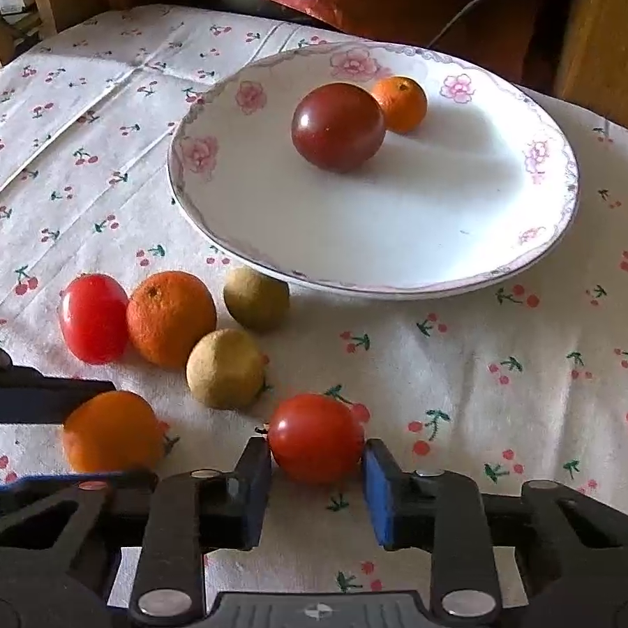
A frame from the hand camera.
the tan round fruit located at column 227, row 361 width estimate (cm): 2.6
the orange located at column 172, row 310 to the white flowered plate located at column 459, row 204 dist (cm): 13.6
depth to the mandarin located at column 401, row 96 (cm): 23.9
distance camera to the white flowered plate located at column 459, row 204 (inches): 8.9
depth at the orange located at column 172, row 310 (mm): 174
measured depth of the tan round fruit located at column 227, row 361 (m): 0.167
